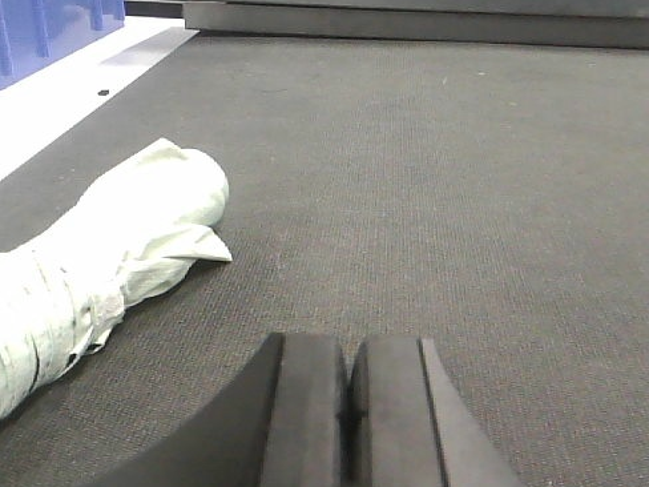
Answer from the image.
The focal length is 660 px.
| estimated depth of point (x=302, y=170) | 540 mm |
| distant one of point (x=88, y=435), point (x=444, y=477) | Point (x=88, y=435) |
| closer to camera (point (x=479, y=140) vs point (x=3, y=17)) | Point (x=479, y=140) |
| point (x=71, y=324) camera range | 292 mm |
| measured depth of point (x=451, y=127) | 642 mm |
